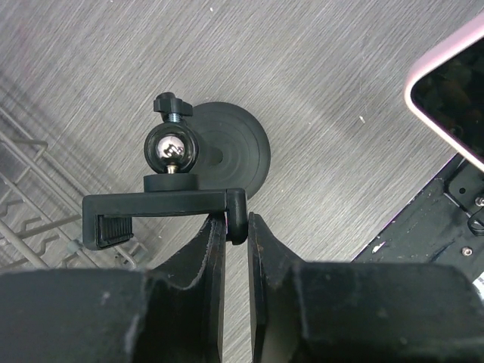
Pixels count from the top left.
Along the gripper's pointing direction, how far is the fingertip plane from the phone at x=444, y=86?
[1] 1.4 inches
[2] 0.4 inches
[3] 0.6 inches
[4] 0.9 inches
1
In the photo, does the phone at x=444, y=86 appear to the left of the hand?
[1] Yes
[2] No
2
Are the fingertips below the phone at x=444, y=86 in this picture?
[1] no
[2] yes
2
